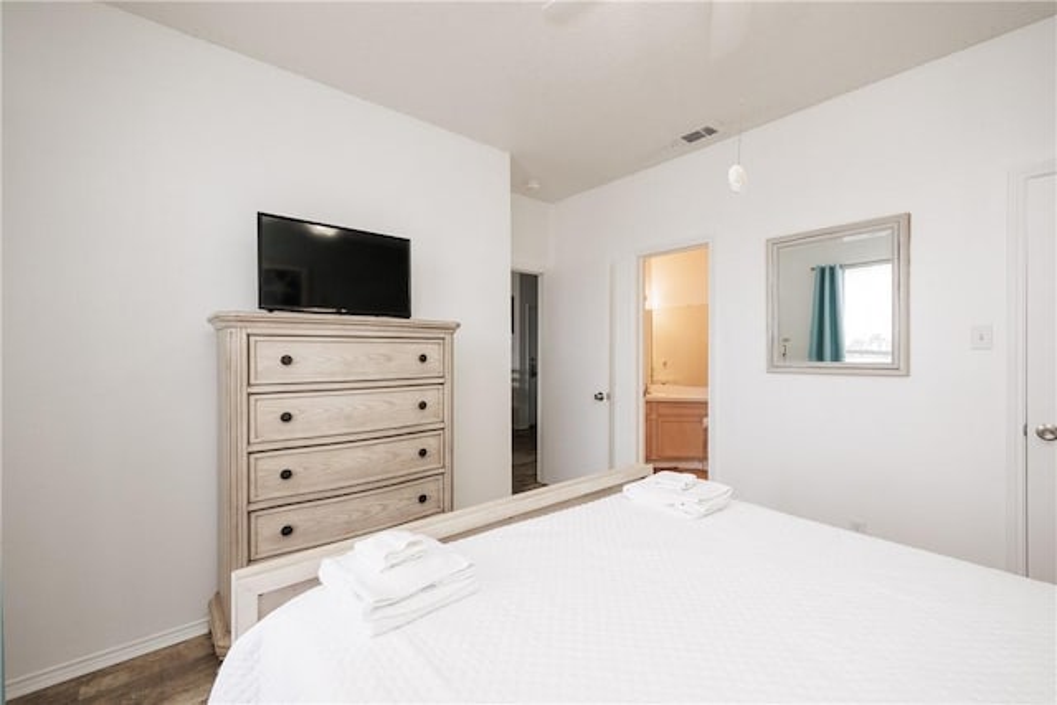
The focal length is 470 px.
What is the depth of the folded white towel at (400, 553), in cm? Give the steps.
Endpoints: (356, 561), (428, 535)
Actual size: about 18.2 cm
Apparent size = sqrt((428 - 356)^2 + (561 - 535)^2) = 77 px
Distance from the camera = focal length * actual size / apparent size = 470 * 18.2 / 77 = 111.1 cm
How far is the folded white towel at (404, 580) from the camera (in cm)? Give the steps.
Endpoints: (320, 582), (471, 571)
Actual size: about 34.2 cm
Apparent size = sqrt((471 - 320)^2 + (582 - 571)^2) = 151 px
Distance from the camera = focal length * actual size / apparent size = 470 * 34.2 / 151 = 106.5 cm
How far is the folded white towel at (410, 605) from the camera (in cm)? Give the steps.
Endpoints: (332, 597), (477, 587)
Actual size: about 31.1 cm
Apparent size = sqrt((477 - 332)^2 + (597 - 587)^2) = 145 px
Distance from the camera = focal length * actual size / apparent size = 470 * 31.1 / 145 = 100.8 cm
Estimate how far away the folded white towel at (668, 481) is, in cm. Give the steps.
Endpoints: (647, 477), (696, 483)
Actual size: about 18.8 cm
Apparent size = sqrt((696 - 647)^2 + (483 - 477)^2) = 49 px
Distance from the camera = focal length * actual size / apparent size = 470 * 18.8 / 49 = 180.3 cm
